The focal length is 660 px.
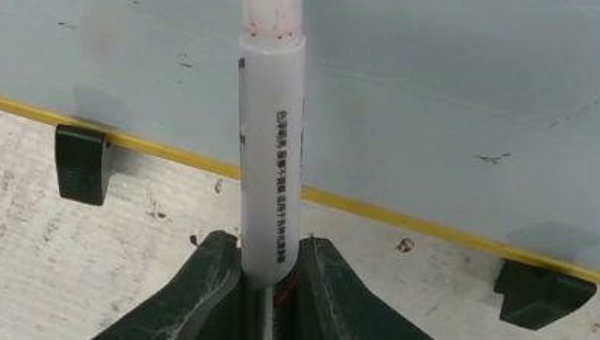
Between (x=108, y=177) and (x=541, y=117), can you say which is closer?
(x=541, y=117)

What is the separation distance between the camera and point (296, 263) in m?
0.118

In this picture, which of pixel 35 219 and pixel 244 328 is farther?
pixel 35 219

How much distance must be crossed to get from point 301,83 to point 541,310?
0.431 ft

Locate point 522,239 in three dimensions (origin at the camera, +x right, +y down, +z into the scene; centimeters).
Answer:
(6.2, 1.9, 18.5)

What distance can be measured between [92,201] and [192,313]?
0.365ft

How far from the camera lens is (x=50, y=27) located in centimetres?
14.2

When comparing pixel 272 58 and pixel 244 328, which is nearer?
pixel 272 58

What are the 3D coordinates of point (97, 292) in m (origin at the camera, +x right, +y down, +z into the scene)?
(-0.069, 0.042, 0.221)

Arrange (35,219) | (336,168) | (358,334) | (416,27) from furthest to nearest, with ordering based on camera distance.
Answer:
(35,219)
(336,168)
(416,27)
(358,334)

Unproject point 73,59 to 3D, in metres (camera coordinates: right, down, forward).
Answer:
(-0.053, -0.026, 0.152)

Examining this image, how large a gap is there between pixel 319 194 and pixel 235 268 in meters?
0.073

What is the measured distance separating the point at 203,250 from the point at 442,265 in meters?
0.117

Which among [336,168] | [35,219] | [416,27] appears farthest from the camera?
[35,219]

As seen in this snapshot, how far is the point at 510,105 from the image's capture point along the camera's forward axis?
0.133 meters

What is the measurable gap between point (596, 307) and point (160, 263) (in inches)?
5.84

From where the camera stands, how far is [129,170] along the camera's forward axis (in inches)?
8.34

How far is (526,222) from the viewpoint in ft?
0.577

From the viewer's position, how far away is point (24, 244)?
0.710ft

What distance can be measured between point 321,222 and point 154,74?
88 mm

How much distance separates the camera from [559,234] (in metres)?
0.177

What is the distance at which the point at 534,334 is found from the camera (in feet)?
0.746

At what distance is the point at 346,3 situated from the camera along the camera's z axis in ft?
0.389
